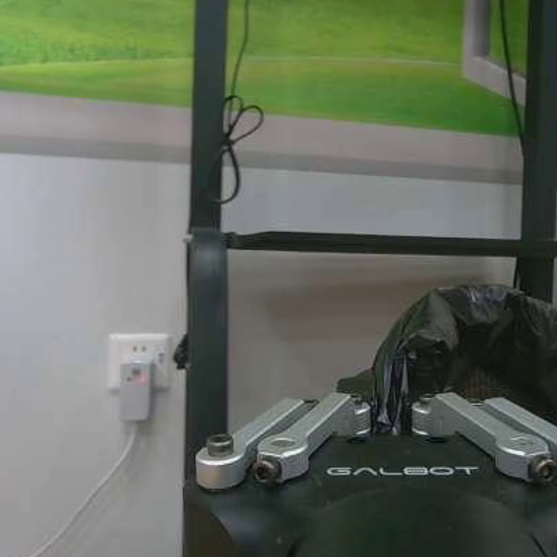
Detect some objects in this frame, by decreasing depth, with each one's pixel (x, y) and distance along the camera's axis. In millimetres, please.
1. white wall socket: [123, 348], 803 mm
2. white power adapter: [136, 385], 782 mm

